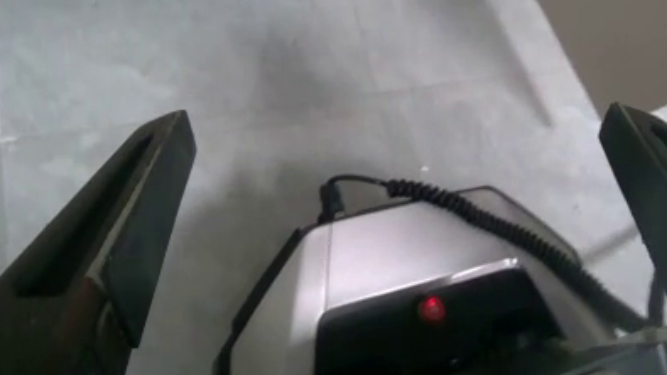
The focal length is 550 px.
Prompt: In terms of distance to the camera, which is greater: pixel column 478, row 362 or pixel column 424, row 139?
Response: pixel column 424, row 139

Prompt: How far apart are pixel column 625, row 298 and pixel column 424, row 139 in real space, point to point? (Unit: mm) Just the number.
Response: 463

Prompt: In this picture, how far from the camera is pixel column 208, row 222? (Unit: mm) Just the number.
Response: 812

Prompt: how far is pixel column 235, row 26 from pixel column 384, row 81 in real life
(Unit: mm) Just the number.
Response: 262

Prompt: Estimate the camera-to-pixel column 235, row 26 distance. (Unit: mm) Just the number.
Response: 883

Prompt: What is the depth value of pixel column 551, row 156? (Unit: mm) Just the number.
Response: 986

